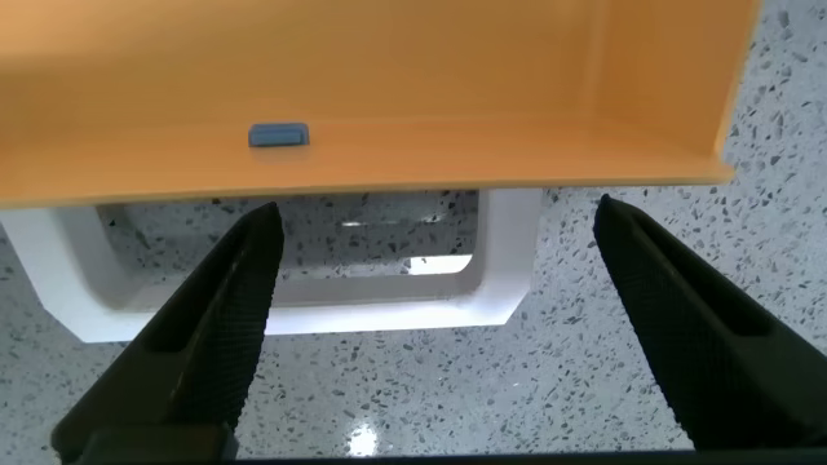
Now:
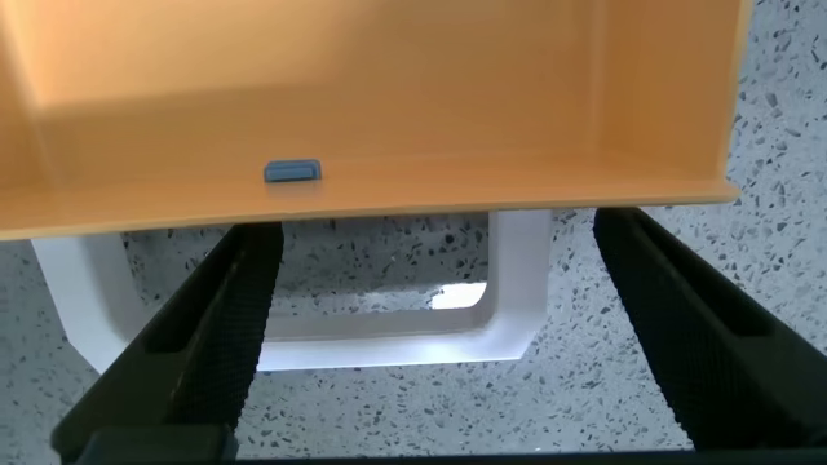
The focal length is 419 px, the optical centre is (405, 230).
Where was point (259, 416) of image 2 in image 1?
hidden
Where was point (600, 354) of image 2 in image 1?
[583, 290]
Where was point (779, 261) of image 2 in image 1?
[768, 196]
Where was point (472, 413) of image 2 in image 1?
[452, 349]
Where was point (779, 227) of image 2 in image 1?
[773, 161]
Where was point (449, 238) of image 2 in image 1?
hidden
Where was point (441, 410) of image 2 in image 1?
[420, 346]
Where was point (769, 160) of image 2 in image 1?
[772, 87]
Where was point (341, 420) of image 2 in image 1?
[317, 356]
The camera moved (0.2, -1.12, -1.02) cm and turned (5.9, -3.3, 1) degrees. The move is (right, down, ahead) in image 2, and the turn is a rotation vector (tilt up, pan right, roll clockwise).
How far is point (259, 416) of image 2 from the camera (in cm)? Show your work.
Same point in image 1: hidden, so can't triangulate
Depth by eye ≈ 17.9 cm
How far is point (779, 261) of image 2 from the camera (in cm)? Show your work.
Same point in image 1: (768, 196)
Lens distortion: small
Without the rotation = (768, 196) rotated by (-5.9, 3.3, -1) degrees = (811, 232)
Disparity in x = 811 − 779 = 32 px
Pixels from centre = 811 − 405 = 406 px
Depth = (focal length × move right − pixels from centre × move ahead) / disparity = (419 × 0.2 − 406 × (-1.02)) / 32 = (83.8 − (-414.12)) / 32 = 497.92 / 32 = 15.6 cm
